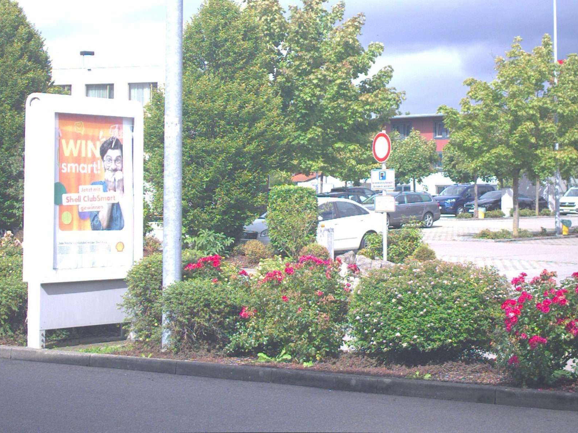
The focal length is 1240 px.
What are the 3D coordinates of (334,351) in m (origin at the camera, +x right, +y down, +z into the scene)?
(0.39, 1.16, 10.68)

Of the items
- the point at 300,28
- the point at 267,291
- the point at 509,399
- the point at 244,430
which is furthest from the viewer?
the point at 300,28

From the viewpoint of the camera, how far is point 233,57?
88.4ft

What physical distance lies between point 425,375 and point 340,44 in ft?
76.5

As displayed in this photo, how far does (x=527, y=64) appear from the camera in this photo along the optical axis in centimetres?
3855

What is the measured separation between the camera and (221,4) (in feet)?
89.2

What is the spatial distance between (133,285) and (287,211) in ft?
40.1

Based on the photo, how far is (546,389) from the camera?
370 inches

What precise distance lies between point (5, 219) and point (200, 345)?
22.2 meters

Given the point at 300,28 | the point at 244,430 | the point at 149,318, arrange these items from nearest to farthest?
1. the point at 244,430
2. the point at 149,318
3. the point at 300,28

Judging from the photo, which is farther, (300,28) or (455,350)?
(300,28)

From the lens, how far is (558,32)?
134 ft

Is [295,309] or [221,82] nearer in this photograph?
[295,309]

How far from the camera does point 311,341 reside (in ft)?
35.2

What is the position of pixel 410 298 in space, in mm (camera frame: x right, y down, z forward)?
(1007, 675, 10259)

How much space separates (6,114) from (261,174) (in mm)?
8951

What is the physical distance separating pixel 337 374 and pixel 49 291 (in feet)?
13.1

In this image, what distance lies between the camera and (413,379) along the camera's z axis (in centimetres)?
1009

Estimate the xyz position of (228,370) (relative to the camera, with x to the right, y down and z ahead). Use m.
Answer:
(-0.52, 1.31, 10.60)

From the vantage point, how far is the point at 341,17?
3301cm

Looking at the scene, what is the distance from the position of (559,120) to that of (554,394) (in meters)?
31.9

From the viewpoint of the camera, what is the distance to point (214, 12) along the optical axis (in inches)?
1068
